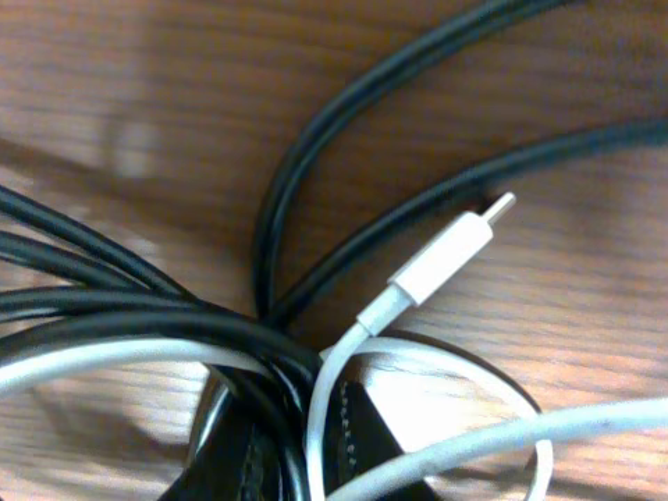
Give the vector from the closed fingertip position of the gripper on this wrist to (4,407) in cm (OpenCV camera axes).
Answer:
(-6.7, 0.1, 0.1)

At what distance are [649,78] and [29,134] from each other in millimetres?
99

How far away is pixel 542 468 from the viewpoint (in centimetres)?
10.4

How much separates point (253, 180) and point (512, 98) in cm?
4.3

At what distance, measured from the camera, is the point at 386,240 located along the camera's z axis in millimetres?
76

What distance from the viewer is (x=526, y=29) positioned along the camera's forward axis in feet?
0.22

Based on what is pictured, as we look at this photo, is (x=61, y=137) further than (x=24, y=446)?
No

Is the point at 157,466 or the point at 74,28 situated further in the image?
the point at 157,466

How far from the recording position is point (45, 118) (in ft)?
0.23

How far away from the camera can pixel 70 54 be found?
67mm

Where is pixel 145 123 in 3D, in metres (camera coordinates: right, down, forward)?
(-0.031, -0.021, 0.072)

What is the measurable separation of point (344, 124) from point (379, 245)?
0.068 ft

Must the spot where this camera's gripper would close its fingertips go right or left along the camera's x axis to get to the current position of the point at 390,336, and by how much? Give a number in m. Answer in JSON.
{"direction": "right", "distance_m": 0.018}

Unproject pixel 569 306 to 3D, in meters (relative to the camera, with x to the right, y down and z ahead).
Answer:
(0.045, 0.011, 0.089)

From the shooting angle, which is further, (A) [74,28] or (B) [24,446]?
(B) [24,446]

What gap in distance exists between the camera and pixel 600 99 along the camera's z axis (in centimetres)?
7.3

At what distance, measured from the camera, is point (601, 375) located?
0.10 metres

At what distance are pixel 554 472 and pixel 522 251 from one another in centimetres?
5.9

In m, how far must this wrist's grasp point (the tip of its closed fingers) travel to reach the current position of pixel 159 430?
0.03

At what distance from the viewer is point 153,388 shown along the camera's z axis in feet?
0.31

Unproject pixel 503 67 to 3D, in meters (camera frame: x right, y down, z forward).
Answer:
(0.026, -0.028, 0.070)

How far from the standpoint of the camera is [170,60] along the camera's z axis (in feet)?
0.22

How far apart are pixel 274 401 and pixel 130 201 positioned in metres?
0.04

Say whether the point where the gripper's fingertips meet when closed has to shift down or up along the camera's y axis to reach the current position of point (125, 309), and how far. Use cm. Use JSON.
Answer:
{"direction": "up", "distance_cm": 2.4}

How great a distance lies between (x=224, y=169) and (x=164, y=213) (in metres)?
0.01
